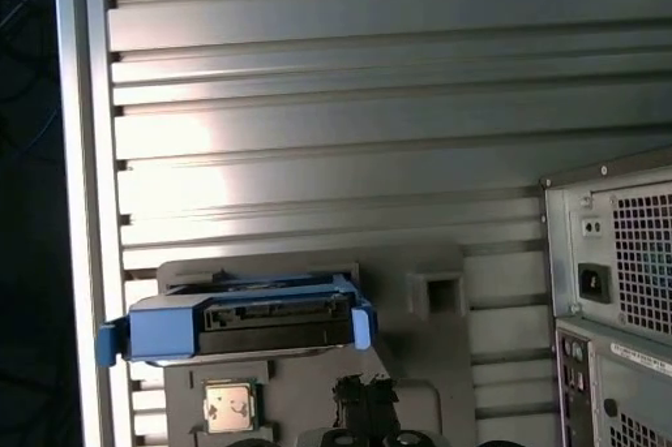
Input: With the gripper opened to 8 centimetres, will the small processor chip seen at (x=227, y=408) fit between the fingers?
Output: Yep.
Input: Distance of the ribbed aluminium table seen at (x=366, y=94) relative to the small processor chip seen at (x=227, y=408)? Reply in plain English.
Output: The ribbed aluminium table seen at (x=366, y=94) lies at a distance from the small processor chip seen at (x=227, y=408) of about 24.0 centimetres.
Input: Find the distance between the ribbed aluminium table seen at (x=366, y=94) and the camera. Reply in plain English.
Output: The range from the camera to the ribbed aluminium table seen at (x=366, y=94) is 37.4 centimetres.
Input: What's the z-distance of the small processor chip seen at (x=227, y=408) from the camera? Reply in plain English.
Output: In this image, the depth of the small processor chip seen at (x=227, y=408) is roughly 34.8 centimetres.
